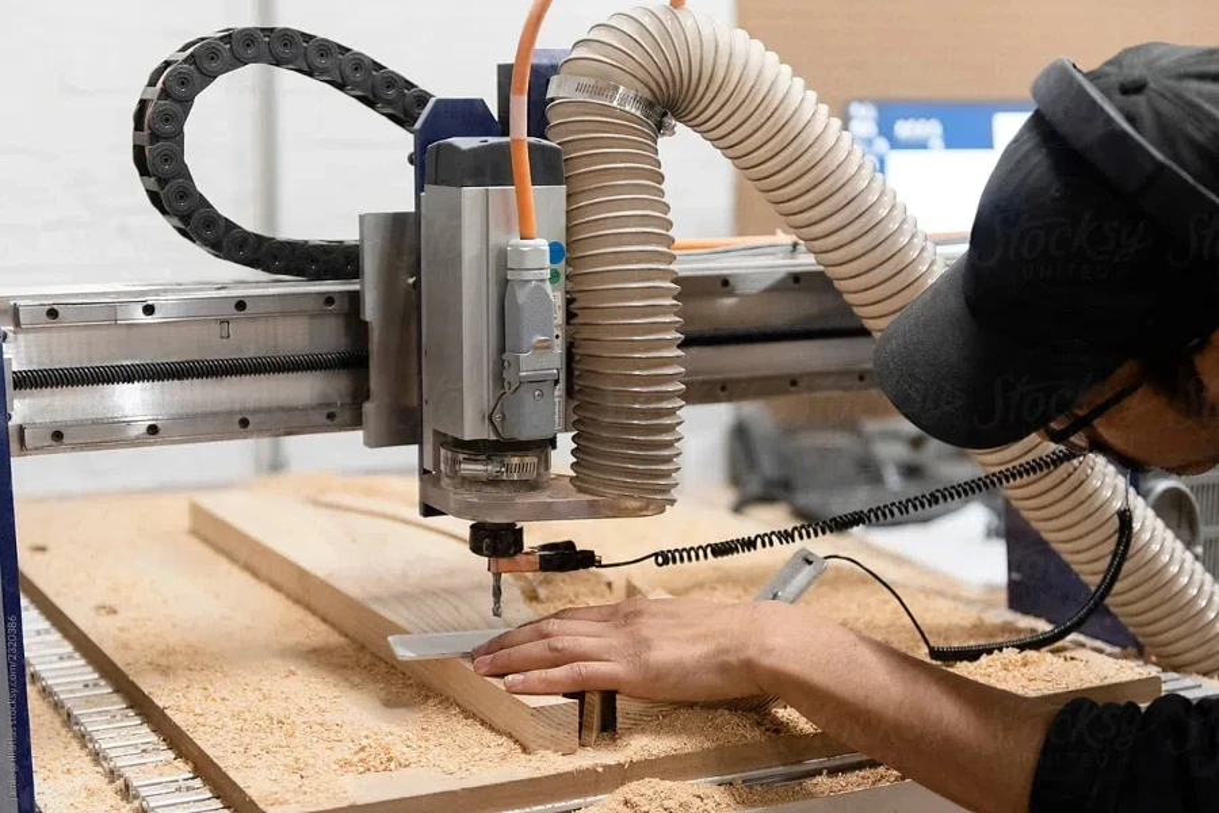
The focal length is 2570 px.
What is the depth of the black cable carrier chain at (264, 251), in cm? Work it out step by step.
Endpoints: (132, 154), (358, 250)
Actual size: about 17.4 cm
Size in pixels = sqrt((358 - 132)^2 + (250 - 154)^2) = 246 px
Distance = focal length * actual size / size in pixels = 2570 * 17.4 / 246 = 181.8 cm
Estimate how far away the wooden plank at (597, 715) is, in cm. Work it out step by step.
Endpoints: (592, 691), (592, 746)
Actual size: about 3.7 cm
Size in pixels = 746 - 691 = 55 px
Distance = focal length * actual size / size in pixels = 2570 * 3.7 / 55 = 172.9 cm
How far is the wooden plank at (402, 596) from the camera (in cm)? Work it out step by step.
Endpoints: (191, 500), (579, 747)
Actual size: about 36.8 cm
Size in pixels = sqrt((579 - 191)^2 + (747 - 500)^2) = 460 px
Distance = focal length * actual size / size in pixels = 2570 * 36.8 / 460 = 205.6 cm
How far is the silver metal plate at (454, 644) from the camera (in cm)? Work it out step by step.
Endpoints: (387, 637), (507, 630)
Actual size: about 8.5 cm
Size in pixels = sqrt((507 - 387)^2 + (637 - 630)^2) = 120 px
Distance = focal length * actual size / size in pixels = 2570 * 8.5 / 120 = 182.0 cm
